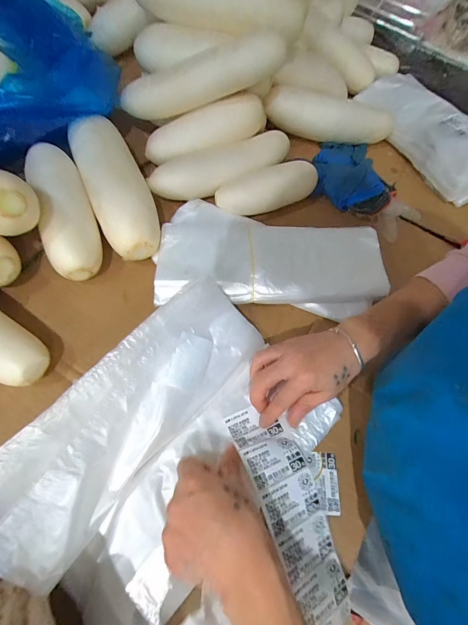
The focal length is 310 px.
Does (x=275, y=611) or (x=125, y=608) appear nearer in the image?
(x=275, y=611)

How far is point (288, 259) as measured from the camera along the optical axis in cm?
40.5

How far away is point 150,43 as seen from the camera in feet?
1.495

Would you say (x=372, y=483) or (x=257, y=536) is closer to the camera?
(x=257, y=536)

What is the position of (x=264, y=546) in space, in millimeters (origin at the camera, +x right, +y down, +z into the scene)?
(22, 166, 218)

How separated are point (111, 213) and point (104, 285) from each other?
0.307 feet

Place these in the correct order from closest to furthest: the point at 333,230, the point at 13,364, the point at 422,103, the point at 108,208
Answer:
the point at 13,364 < the point at 108,208 < the point at 333,230 < the point at 422,103

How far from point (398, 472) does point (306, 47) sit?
0.650m

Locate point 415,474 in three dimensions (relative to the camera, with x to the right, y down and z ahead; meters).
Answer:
(0.139, 0.124, 0.234)

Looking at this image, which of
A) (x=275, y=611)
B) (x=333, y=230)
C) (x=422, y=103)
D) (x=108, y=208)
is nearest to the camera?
(x=275, y=611)

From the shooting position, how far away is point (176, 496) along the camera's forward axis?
0.250m

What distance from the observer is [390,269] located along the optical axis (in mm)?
477

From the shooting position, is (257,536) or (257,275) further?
(257,275)

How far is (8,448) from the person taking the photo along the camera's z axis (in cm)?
26.5

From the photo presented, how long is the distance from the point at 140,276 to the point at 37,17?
435mm

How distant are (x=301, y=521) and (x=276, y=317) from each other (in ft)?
0.751

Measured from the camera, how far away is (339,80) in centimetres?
53.8

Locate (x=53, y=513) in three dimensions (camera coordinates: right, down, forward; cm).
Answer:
(-14.6, 16.2, 24.7)

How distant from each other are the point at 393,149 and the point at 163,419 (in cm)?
60.5

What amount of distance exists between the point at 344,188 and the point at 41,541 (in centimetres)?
55.2

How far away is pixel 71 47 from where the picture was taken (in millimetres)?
453

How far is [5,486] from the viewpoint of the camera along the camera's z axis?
0.265 meters

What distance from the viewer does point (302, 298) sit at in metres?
0.394
